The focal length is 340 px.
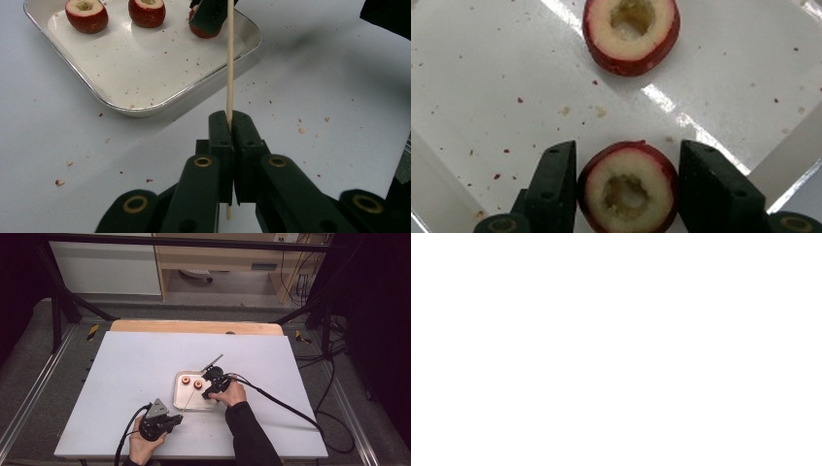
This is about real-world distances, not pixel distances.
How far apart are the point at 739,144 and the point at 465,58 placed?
0.337 feet

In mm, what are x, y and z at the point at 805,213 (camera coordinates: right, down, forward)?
(61, 32, 112)

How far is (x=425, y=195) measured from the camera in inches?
4.42

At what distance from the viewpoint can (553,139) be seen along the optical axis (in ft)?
0.392

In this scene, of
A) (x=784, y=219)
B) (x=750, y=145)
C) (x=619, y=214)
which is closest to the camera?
(x=784, y=219)

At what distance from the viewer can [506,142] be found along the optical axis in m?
0.121

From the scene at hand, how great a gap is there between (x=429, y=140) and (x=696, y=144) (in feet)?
0.320

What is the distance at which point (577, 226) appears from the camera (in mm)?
114

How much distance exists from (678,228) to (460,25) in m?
0.109

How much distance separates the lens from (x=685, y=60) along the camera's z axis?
0.391ft

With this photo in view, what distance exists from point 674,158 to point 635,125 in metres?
0.017

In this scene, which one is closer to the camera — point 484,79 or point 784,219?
point 784,219

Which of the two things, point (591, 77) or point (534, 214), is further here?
point (591, 77)

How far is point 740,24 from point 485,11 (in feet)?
0.302

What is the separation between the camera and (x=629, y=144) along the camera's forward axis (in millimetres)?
87

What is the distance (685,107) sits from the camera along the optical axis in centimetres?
11.7

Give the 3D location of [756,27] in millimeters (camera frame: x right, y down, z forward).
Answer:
(47, -29, 119)

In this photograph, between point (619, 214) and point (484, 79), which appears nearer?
point (619, 214)

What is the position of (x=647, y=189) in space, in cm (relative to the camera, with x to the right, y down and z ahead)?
(0.8, 1.8, 8.3)

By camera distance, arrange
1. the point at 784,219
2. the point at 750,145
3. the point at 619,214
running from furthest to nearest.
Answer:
the point at 750,145 > the point at 619,214 > the point at 784,219

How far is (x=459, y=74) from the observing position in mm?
127

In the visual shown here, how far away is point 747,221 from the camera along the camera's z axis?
65 millimetres
